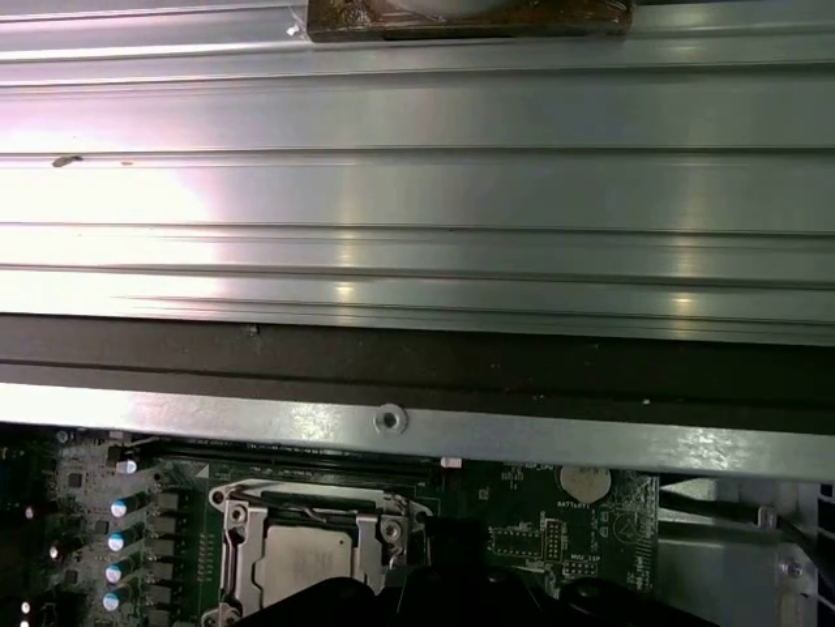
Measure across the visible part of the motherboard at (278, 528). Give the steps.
Actual size ~ 28.2 cm
Endpoints: (39, 528), (656, 528)
Apparent size = 656 - 39 = 617 px
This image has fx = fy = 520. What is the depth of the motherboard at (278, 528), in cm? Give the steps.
Depth = focal length * actual size / apparent size = 520 * 28.2 / 617 = 23.8 cm
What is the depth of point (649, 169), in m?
0.245
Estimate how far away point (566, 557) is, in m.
0.212
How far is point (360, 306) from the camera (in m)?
0.266
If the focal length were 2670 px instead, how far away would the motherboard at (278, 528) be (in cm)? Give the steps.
Depth = focal length * actual size / apparent size = 2670 * 28.2 / 617 = 122.0 cm
